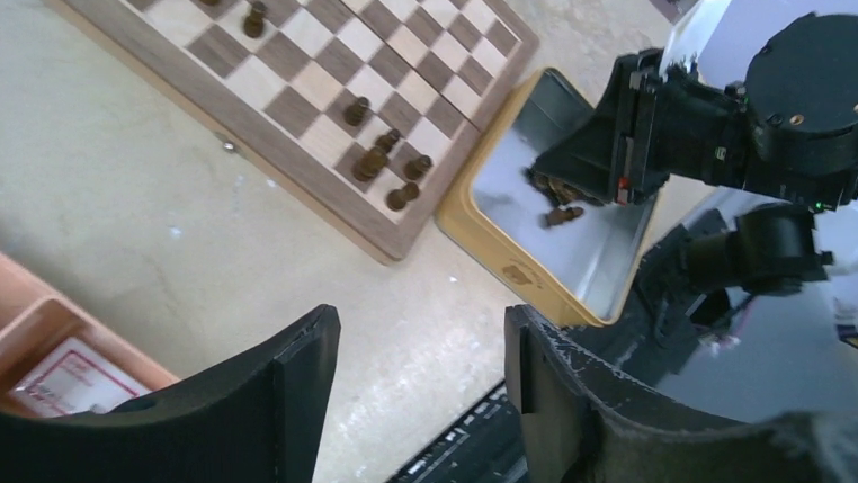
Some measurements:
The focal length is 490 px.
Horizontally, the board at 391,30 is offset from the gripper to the left.
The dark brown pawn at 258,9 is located 273 millimetres from the end effector's fingertips.
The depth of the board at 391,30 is 402 millimetres.
